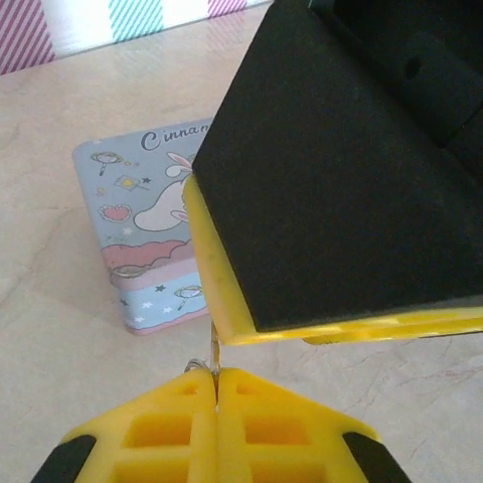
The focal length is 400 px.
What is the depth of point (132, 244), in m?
0.230
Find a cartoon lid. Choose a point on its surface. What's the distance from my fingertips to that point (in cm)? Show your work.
Where the fingertips would meet: pixel (218, 392), depth: about 9.3 cm
Cartoon lid: pixel (145, 243), depth: about 23.0 cm
Ahead = object depth - fingertip depth = 23.0 - 9.3 = 13.7 cm
Right of the fingertips: about -4.1 cm
Down from the fingertips: about -3.5 cm
Distance = sqrt(ahead^2 + right^2 + down^2) = sqrt(13.7^2 + (-4.1)^2 + (-3.5)^2) = 14.7 cm
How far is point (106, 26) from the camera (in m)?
0.545
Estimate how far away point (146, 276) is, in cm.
22.1
